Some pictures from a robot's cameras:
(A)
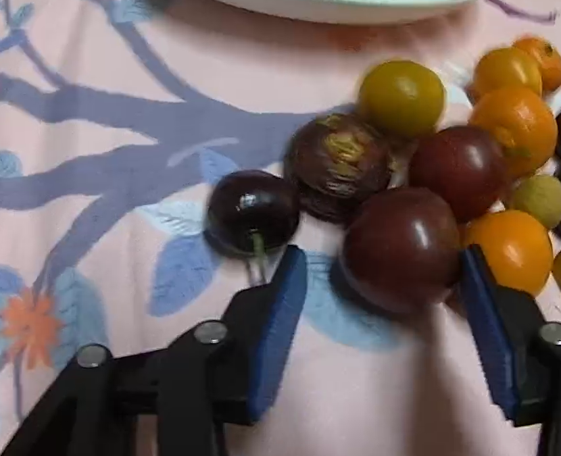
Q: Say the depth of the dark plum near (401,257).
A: 11.1 centimeters or so.
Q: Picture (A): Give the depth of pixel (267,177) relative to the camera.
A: That's 13.0 centimeters.
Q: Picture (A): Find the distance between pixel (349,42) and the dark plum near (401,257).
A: I'd say 13.2 centimeters.
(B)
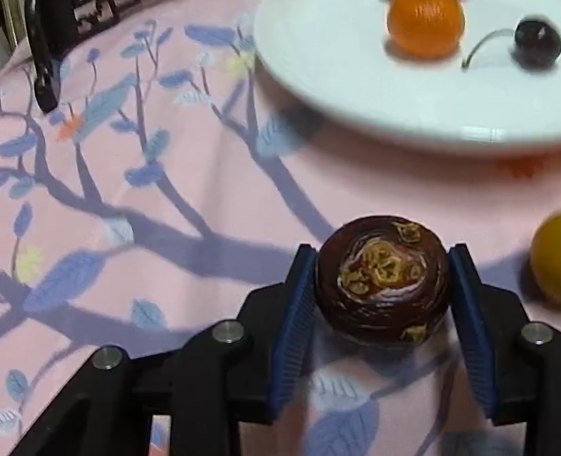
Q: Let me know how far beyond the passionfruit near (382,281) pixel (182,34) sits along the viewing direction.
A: Pixel (182,34) is 18.2 centimeters farther back.
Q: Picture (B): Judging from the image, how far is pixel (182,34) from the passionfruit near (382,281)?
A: Just about 26.3 centimeters.
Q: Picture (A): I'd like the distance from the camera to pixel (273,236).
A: The depth is 12.8 centimeters.
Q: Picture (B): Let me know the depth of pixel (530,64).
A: Looks like 19.0 centimeters.
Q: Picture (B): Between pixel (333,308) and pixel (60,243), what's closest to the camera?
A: pixel (333,308)
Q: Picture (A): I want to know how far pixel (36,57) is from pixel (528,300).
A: Just about 22.2 centimeters.
